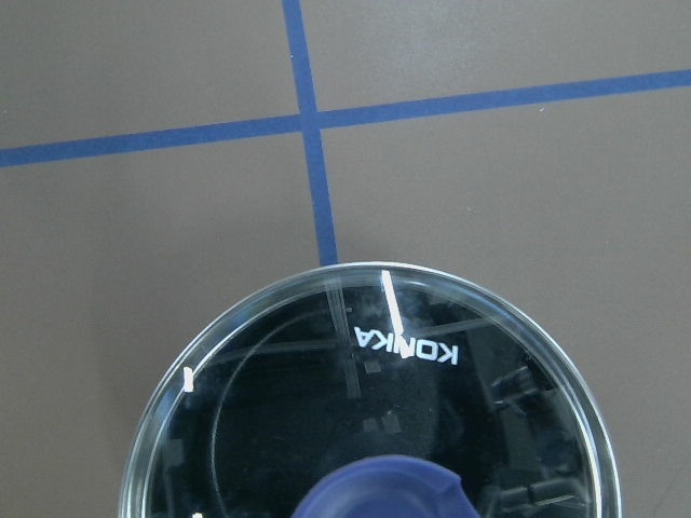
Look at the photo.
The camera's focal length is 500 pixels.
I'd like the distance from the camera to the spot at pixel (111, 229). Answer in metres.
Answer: About 0.269 metres
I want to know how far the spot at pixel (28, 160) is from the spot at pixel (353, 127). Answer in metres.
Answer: About 0.178 metres
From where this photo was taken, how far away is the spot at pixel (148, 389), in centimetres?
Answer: About 26.2 centimetres
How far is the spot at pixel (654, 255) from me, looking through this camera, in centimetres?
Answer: About 28.2 centimetres
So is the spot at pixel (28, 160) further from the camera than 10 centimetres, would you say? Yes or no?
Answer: Yes
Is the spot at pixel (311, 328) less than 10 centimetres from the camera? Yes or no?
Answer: No
